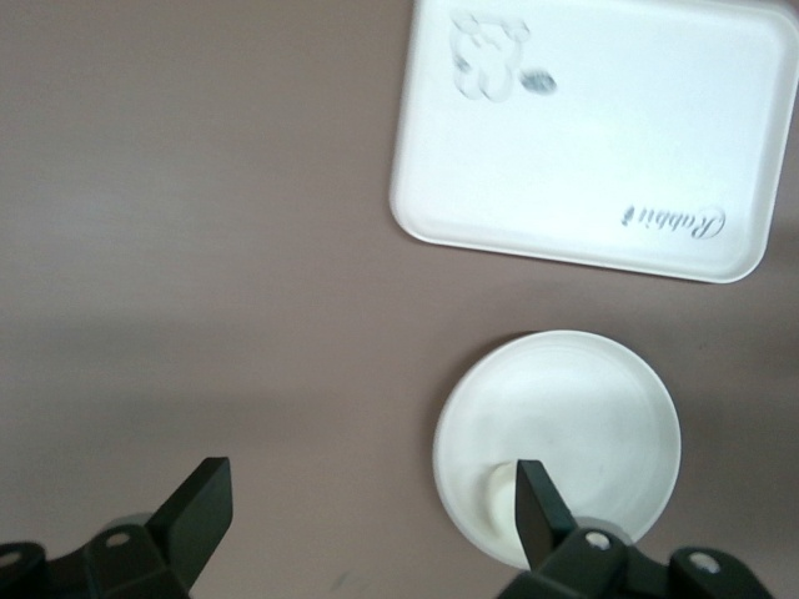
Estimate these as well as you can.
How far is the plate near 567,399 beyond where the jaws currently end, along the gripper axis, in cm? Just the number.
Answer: 23.6
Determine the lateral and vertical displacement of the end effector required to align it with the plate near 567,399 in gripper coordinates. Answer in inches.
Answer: right 5.8; down 1.5
